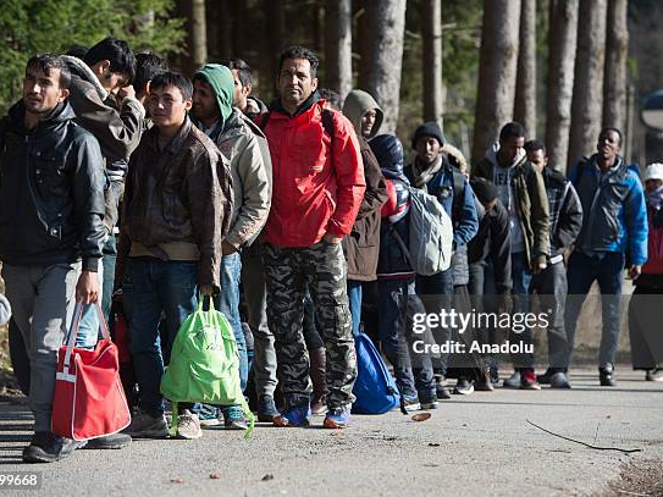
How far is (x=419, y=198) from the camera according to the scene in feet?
36.4

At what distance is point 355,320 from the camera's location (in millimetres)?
10156

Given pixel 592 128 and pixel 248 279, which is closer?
pixel 248 279

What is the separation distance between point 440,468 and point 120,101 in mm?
3097

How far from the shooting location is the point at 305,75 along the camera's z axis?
29.9 feet

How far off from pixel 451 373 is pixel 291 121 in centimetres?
425

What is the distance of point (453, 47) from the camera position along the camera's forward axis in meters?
28.1

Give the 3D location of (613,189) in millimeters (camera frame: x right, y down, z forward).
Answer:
(2700, -561, 13751)

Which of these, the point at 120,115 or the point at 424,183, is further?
the point at 424,183

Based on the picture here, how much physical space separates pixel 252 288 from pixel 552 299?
15.4 feet

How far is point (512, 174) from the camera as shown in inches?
512

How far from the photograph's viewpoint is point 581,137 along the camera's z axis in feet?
71.7

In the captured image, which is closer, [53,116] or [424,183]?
[53,116]

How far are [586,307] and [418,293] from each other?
7.49 m

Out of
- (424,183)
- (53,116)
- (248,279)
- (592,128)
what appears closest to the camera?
(53,116)

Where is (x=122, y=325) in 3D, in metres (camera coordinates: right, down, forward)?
(-1.37, 0.50, 9.40)

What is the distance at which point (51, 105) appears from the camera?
7.57m

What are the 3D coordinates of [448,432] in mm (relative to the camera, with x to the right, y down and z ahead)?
(764, 1201, 9360)

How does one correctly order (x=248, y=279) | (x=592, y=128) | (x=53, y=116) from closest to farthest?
(x=53, y=116) → (x=248, y=279) → (x=592, y=128)

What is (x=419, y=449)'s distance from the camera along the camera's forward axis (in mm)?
8375

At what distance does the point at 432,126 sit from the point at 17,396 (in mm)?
3936

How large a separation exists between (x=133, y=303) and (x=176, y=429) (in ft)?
2.59

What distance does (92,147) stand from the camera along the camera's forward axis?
7.69 m
